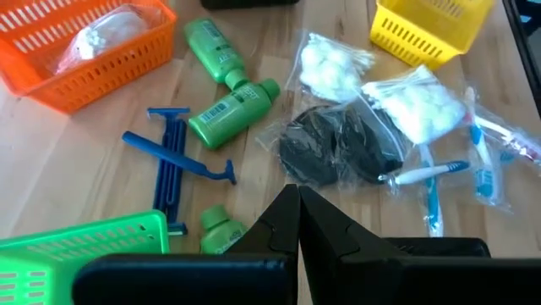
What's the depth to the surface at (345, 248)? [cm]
6.1

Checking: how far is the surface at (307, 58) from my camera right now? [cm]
32.1

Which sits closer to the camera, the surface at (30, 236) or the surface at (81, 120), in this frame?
surface at (30, 236)

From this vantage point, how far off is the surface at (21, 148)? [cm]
25.6

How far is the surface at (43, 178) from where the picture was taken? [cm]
24.7

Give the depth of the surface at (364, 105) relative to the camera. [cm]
29.6

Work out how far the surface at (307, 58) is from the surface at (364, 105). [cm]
8.7

